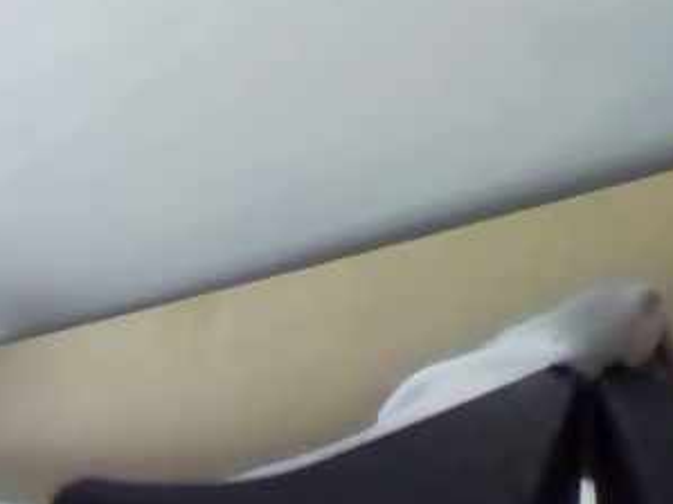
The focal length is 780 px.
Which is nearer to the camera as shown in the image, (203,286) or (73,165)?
(73,165)

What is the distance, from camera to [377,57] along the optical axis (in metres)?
0.259

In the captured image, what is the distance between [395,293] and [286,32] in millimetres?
101

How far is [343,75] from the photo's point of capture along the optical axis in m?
0.269

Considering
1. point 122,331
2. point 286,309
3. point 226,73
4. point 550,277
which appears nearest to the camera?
point 550,277

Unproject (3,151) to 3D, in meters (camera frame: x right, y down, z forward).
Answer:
(-0.167, -0.043, 0.354)

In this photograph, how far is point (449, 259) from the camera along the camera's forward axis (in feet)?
0.903

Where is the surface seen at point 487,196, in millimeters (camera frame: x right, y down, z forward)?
(60, -22, 304)

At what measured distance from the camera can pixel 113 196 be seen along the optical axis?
364 mm

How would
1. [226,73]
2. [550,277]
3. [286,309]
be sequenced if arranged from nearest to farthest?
[550,277] → [226,73] → [286,309]

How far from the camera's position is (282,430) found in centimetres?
28.6

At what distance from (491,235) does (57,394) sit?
28.7 cm

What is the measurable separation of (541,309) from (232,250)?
7.24 inches

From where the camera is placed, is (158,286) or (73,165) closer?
(73,165)

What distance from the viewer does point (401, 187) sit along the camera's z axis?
31.4 centimetres

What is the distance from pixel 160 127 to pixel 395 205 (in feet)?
0.341

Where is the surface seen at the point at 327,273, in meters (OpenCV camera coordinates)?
(-0.004, 0.009, 0.318)

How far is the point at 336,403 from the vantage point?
275 millimetres

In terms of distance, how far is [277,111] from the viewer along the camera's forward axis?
0.292 m

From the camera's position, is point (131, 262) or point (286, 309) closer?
point (286, 309)

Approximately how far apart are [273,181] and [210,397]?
0.095 meters

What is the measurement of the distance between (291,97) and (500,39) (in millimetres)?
84

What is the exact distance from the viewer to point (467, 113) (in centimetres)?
27.1
